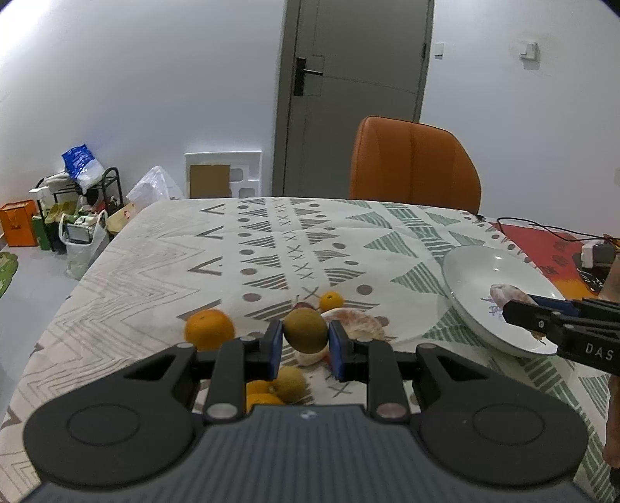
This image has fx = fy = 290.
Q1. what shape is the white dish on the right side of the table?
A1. it's round.

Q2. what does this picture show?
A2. a black gripper is over a table with a patterned cloth, some fruit and a white dish, with a brown chair and a grey door behind.

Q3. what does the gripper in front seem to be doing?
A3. picking up a piece of fruit

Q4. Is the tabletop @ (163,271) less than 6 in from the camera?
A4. nope

